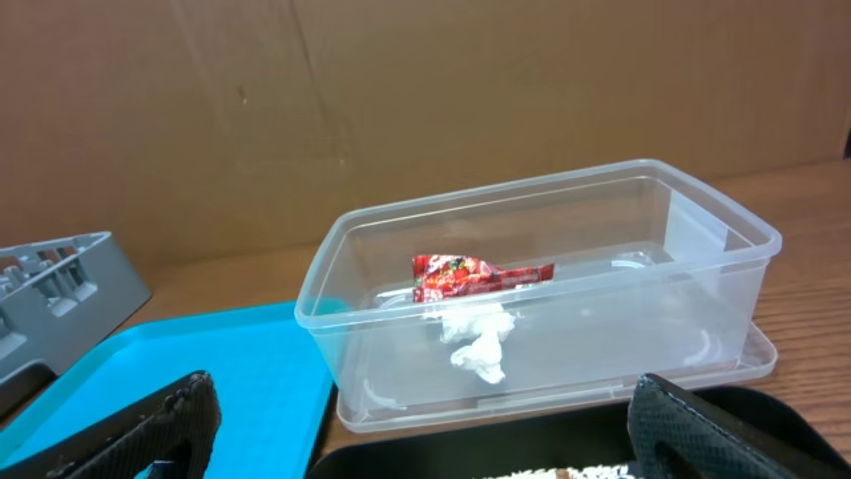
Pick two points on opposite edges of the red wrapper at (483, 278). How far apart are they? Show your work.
Actual size ≈ 12.9 cm
Edges: (415, 278), (551, 278)
Size in the image = 551 - 415 = 136 px
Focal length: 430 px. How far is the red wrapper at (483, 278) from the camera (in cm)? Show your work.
Distance from the camera = focal length × actual size / size in the image = 430 × 12.9 / 136 = 40.8 cm
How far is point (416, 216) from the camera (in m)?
0.43
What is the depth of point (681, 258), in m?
0.37
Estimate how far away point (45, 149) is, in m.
0.62
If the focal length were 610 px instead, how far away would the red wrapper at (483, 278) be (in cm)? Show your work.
Distance from the camera = focal length × actual size / size in the image = 610 × 12.9 / 136 = 57.9 cm
